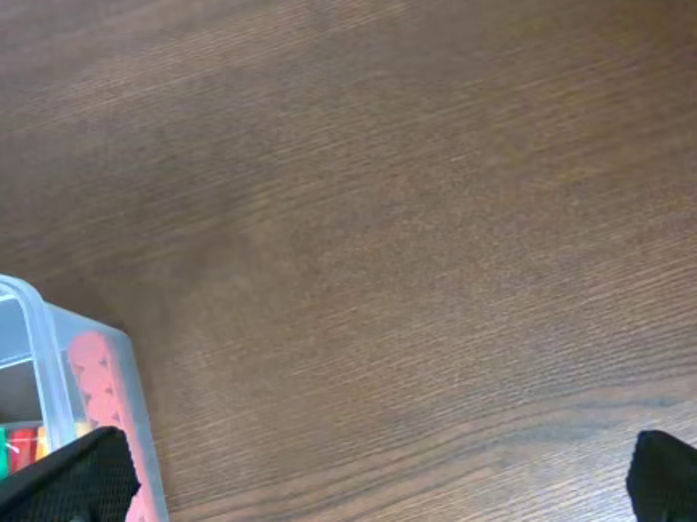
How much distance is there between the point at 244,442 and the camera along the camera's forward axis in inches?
10.95

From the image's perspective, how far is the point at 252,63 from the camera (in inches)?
13.08

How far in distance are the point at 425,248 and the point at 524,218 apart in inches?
2.37

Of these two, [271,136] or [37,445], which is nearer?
[37,445]

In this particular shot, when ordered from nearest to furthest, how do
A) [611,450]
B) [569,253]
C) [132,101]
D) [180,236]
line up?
[611,450] → [569,253] → [180,236] → [132,101]

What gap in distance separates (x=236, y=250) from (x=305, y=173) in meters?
0.061

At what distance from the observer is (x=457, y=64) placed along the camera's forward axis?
321mm

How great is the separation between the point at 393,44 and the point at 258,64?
0.086m

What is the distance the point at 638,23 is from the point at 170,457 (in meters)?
0.380

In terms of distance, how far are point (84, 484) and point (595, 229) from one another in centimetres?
28.2

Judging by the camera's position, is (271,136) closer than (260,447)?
No

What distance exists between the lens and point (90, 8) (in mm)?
351

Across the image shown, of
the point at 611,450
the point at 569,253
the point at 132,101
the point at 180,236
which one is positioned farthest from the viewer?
the point at 132,101

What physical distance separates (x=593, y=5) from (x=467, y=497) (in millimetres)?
308

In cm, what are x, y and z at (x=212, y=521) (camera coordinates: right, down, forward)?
(-7.0, 13.5, 27.0)

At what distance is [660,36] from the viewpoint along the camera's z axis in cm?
31.6

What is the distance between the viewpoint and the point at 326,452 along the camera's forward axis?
27.4cm

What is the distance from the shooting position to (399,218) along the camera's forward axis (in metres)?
0.301

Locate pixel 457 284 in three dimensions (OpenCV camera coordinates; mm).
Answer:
(61, 13, 289)

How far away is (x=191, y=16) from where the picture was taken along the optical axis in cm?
34.3

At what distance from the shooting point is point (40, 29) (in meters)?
0.349

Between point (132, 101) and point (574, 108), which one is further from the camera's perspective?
point (132, 101)

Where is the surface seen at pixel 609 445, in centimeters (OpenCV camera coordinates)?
(13.7, 9.7, 26.3)
